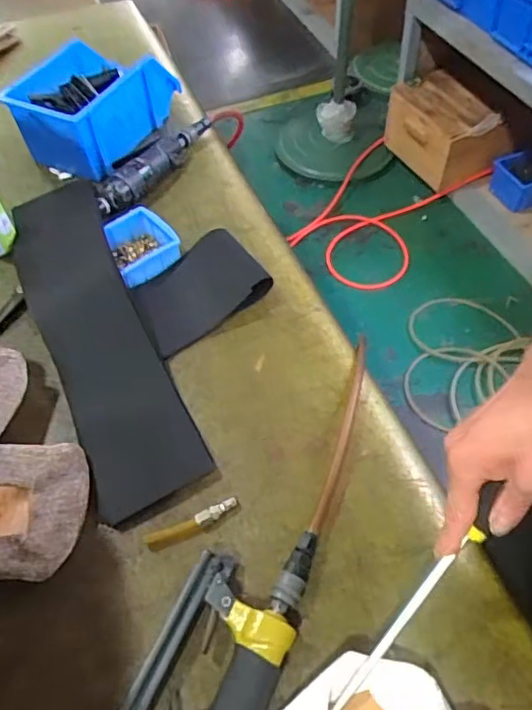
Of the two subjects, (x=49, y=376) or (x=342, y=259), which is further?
(x=342, y=259)

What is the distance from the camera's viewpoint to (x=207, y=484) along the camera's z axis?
568 millimetres

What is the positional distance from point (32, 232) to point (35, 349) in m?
0.176

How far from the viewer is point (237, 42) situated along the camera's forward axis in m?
2.176

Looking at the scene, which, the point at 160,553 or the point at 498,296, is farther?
the point at 498,296

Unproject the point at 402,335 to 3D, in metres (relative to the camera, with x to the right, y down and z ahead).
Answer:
(0.385, -0.056, 1.567)

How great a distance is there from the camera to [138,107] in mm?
846

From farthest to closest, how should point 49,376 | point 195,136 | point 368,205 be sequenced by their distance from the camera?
point 368,205
point 195,136
point 49,376

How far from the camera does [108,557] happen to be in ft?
1.726

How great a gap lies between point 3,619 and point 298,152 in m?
1.734

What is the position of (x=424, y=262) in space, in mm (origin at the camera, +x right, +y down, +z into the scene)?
(482, -282, 1692)

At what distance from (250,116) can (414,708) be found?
6.119 feet

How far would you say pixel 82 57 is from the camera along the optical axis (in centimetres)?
83.0

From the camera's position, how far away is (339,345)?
2.176 ft

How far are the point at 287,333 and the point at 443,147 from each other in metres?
1.314

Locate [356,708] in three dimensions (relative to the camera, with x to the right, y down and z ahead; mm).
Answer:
(71, 278, 437)

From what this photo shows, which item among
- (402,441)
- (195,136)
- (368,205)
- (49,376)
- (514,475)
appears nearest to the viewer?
(514,475)

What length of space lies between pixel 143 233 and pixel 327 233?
3.575ft

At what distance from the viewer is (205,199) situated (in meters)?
0.804

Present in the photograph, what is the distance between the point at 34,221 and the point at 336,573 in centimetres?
59.0

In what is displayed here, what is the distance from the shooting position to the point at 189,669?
0.471 metres

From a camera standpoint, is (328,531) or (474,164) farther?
(474,164)

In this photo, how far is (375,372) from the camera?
4.840 feet
